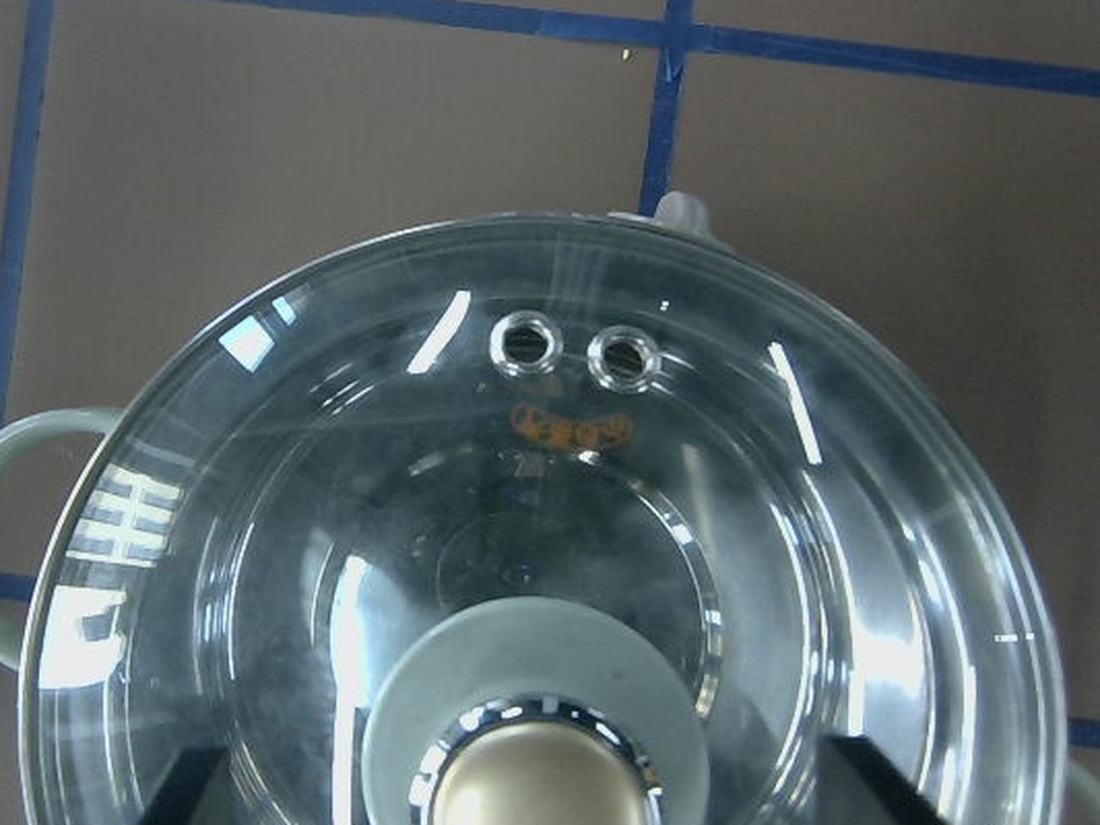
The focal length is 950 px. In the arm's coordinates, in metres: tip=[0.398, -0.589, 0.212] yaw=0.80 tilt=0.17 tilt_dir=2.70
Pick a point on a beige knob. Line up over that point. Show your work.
Beige knob: pixel (537, 817)
Going straight down, the gripper lands at: (516, 762)
Offset right in the picture ≈ 0.003 m
Offset up in the picture ≈ -0.008 m
Picture right, in the arm's axes = (cos(yaw), sin(yaw)) = (cos(0.80), sin(0.80)) = (0.697, 0.717)
Picture up, in the arm's axes = (-sin(yaw), cos(yaw)) = (-0.717, 0.697)
Move = offset right × picture right + offset up × picture up = 0.003 × (0.697, 0.717) + (-0.008) × (-0.717, 0.697) = (0.008, -0.003) m
Goal = tip + move = (0.398, -0.589) + (0.008, -0.003) = (0.406, -0.592) m
Length of the move = √(0.008² + (-0.003)²) = 0.009 m
Lined up before the move (within 0.02 m)? 0.009 < 0.02, so yes
